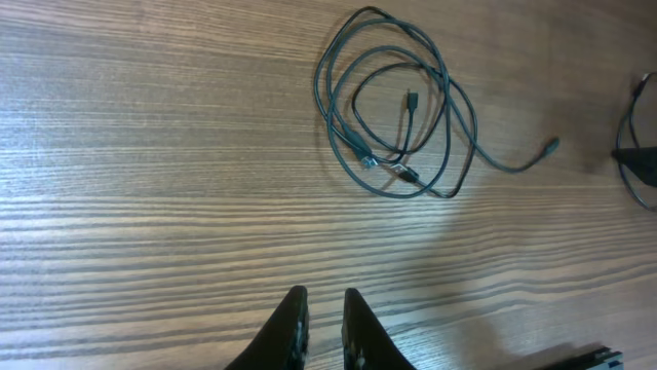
Of the spot at pixel (288,43) and the spot at pixel (557,103), the camera is farther from the spot at pixel (557,103).
Looking through the camera, the spot at pixel (600,23) is about 0.486 meters away.
Of the spot at pixel (522,22) and the spot at pixel (639,139), nearest the camera position is the spot at pixel (522,22).
The spot at pixel (623,95) lies at roughly 0.500 meters from the camera.
